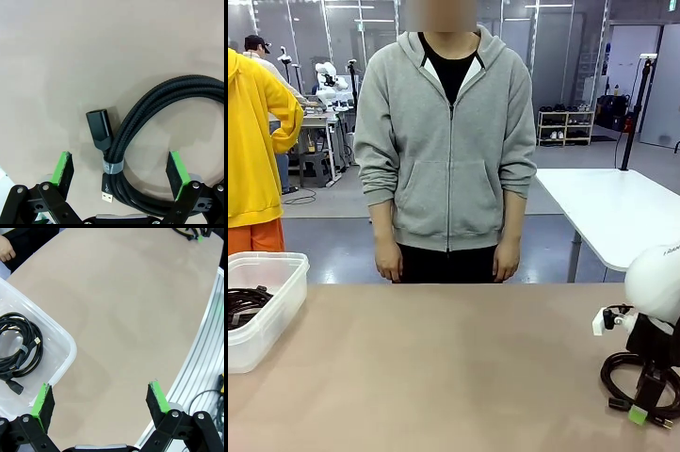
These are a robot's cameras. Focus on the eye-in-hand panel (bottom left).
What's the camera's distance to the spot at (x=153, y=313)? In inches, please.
Depth: 18.6 inches.

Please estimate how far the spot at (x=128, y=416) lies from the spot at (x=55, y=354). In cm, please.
Best guess: 23.6 centimetres.

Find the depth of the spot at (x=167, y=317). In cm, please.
It's about 47.4 centimetres away.

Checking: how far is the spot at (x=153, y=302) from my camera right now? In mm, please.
Close to 482 millimetres.

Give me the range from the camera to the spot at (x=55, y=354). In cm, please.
About 40.0 centimetres.

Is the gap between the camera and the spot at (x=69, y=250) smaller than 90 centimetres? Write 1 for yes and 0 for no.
1

